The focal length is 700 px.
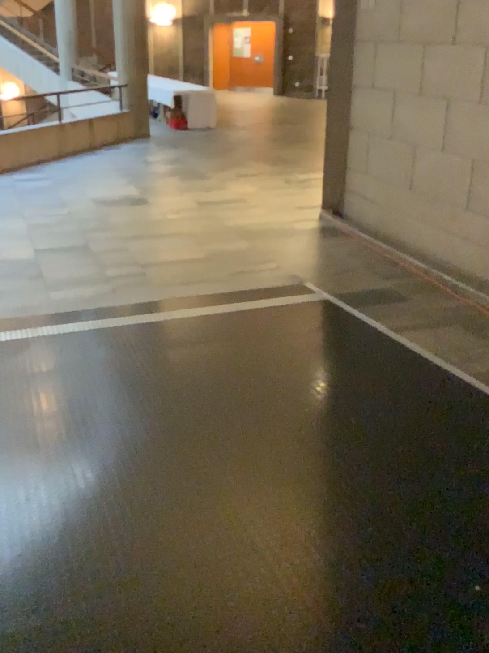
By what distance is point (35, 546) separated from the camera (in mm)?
2322

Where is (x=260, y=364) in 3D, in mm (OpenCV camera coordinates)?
(82, 200, 3723)

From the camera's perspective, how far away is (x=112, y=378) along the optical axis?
3.57m

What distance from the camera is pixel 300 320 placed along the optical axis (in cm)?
437

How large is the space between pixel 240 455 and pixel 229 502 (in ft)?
1.09

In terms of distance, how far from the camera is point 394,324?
176 inches

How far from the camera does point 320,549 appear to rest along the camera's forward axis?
2.29 meters

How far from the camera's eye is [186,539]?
235cm

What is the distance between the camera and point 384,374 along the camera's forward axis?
11.9ft

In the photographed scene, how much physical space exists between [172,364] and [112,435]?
793mm

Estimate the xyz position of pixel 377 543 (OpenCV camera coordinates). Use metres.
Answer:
(0.43, 0.70, 2.33)

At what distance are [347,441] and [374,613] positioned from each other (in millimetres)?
979

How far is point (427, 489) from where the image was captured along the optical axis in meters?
2.62

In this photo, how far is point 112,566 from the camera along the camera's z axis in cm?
223

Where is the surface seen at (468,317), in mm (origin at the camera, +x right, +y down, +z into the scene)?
(1478, -59, 4687)
